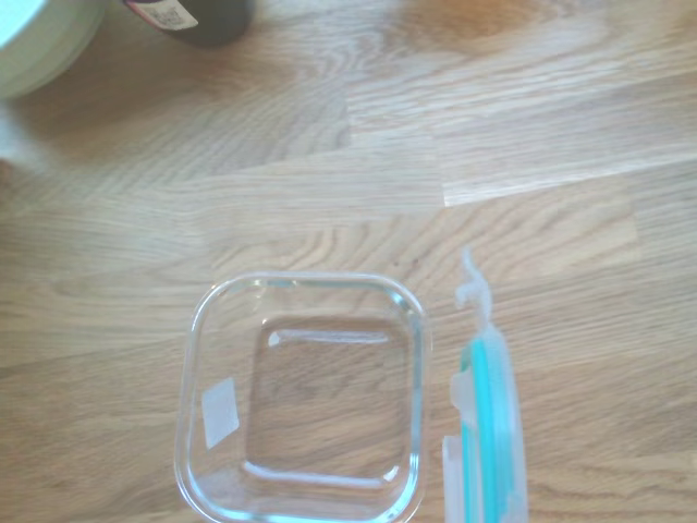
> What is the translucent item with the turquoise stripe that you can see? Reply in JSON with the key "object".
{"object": "container lid"}
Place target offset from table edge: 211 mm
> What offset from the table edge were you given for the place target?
The place target offset from the table edge is 211 mm.
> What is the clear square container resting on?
A wooden surface
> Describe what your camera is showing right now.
A wooden surface holds a clear, square container with a lid propped on its side nearby, while a pale round object and a dark object with a white label are partly visible at the top left.
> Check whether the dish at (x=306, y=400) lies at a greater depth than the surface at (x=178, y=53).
No
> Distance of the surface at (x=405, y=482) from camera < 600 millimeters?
Yes
